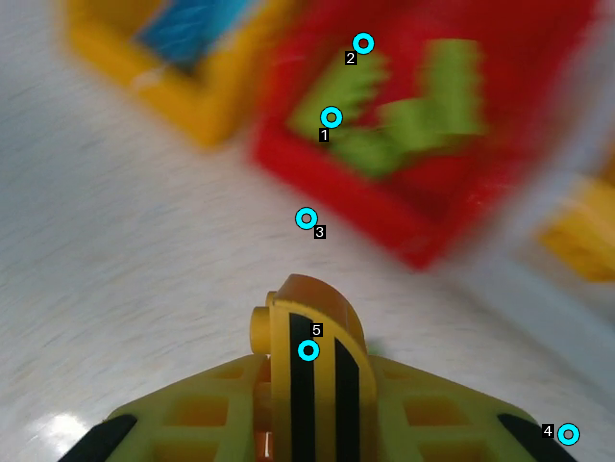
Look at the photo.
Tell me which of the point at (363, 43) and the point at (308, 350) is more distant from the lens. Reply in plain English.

The more distant is the point at (363, 43).

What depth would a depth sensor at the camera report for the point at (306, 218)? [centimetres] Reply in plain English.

23.8 cm.

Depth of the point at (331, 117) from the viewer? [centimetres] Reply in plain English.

Maybe 21.6 cm.

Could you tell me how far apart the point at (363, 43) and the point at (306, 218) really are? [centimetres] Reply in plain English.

That's roughly 12.2 cm.

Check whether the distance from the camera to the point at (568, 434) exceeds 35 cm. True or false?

false

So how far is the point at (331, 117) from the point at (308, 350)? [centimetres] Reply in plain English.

~17.2 cm

